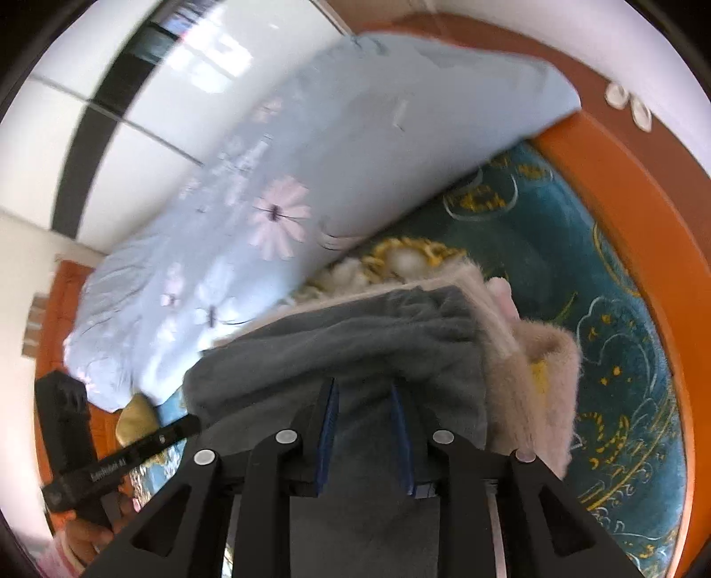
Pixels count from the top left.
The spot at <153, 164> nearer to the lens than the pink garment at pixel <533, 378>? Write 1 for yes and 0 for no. 0
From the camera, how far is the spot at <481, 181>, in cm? 28.9
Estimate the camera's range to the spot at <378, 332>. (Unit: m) 0.128
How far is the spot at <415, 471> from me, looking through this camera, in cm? 6.6
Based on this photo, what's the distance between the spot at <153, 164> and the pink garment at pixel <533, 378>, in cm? 180.0
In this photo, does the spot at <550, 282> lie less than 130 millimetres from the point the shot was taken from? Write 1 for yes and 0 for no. 0
